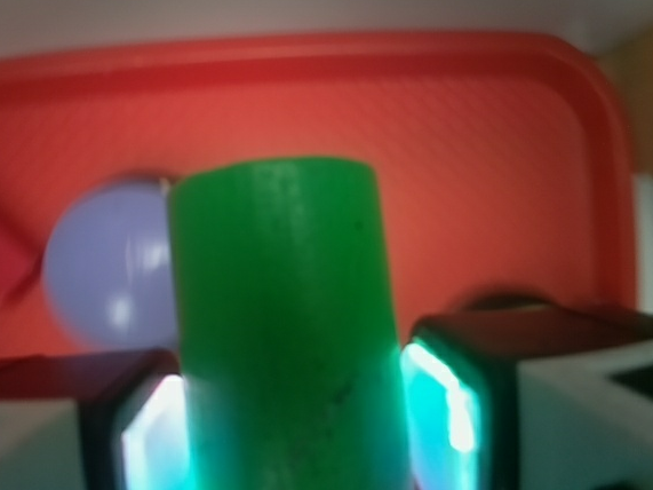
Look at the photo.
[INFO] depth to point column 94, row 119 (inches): 6.6
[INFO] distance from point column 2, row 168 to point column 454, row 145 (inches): 8.8
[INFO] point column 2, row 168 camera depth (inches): 6.3
